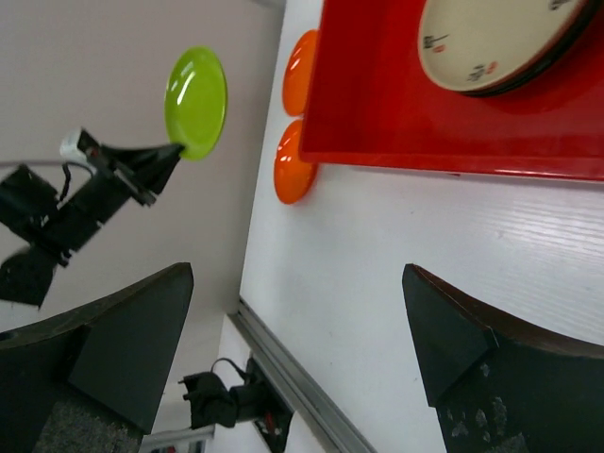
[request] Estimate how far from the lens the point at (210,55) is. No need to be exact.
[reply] about 474 millimeters
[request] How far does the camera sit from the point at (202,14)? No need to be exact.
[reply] about 785 millimeters
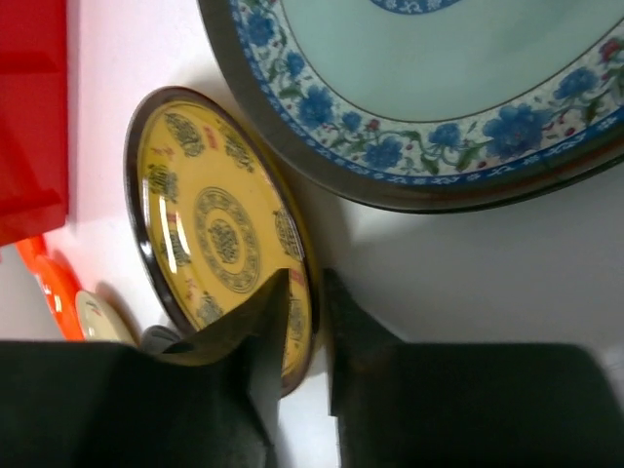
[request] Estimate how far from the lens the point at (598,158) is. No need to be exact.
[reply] about 68 millimeters
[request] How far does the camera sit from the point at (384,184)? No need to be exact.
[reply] about 103 millimeters
